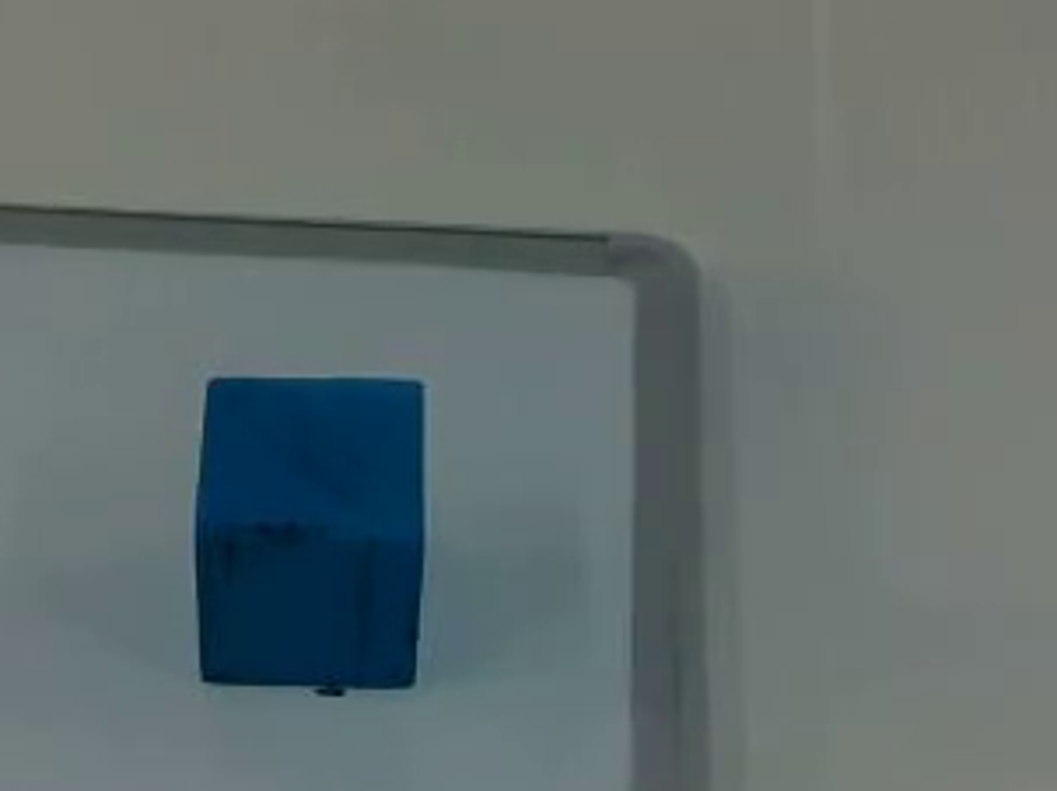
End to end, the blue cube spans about 69 millimeters.
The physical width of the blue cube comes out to 48 millimeters.
